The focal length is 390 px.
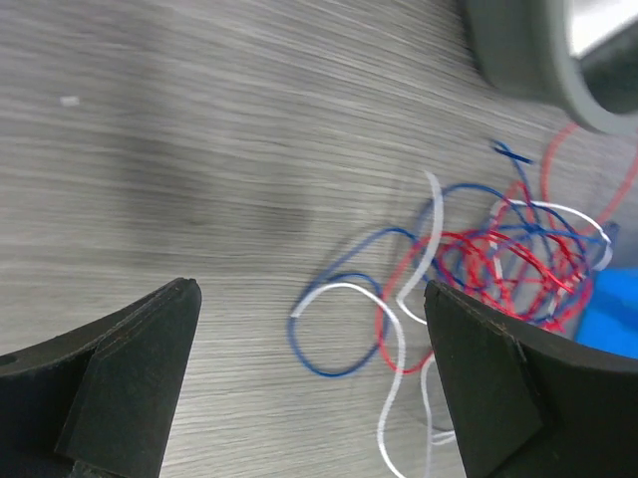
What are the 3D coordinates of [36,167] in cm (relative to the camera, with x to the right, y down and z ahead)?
(-10.1, -2.6, 13.8)

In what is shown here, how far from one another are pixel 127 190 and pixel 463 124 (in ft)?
0.56

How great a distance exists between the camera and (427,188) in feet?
0.70

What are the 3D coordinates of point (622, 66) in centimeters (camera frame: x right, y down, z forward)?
(17.7, -10.3, 22.7)

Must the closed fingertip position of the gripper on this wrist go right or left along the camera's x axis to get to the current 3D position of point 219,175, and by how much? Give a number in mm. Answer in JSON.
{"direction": "left", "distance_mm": 39}

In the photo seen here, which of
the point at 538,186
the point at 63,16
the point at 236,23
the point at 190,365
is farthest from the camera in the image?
the point at 538,186

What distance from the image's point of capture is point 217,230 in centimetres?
17.2

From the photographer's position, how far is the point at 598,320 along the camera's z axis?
1.000ft

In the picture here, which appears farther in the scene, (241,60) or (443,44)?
(443,44)

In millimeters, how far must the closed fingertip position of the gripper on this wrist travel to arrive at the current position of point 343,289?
63

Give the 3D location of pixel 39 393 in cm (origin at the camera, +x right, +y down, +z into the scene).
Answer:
(-4.6, 2.5, 6.4)

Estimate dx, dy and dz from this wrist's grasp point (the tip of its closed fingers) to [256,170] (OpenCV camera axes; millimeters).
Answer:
(-24, -49, 22)

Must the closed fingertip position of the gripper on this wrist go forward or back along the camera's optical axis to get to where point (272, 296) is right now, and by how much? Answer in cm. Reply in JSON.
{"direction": "forward", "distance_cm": 4.4}

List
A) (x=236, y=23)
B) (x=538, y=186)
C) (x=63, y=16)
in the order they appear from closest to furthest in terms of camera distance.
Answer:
1. (x=63, y=16)
2. (x=236, y=23)
3. (x=538, y=186)

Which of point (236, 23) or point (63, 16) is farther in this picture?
point (236, 23)

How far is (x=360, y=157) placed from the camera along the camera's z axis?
7.53 inches

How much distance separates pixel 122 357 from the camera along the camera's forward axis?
0.298 ft

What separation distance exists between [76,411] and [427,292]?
11.8cm

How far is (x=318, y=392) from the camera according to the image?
8.78 inches

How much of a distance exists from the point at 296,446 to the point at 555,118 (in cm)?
25.5

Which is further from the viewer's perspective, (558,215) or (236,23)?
(558,215)

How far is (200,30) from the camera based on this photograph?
0.483 feet

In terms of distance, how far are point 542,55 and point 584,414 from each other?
0.14 metres

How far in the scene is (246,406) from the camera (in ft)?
0.67

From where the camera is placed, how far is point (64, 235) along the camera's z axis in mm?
148

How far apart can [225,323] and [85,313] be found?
59mm

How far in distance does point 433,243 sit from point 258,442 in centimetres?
14.9
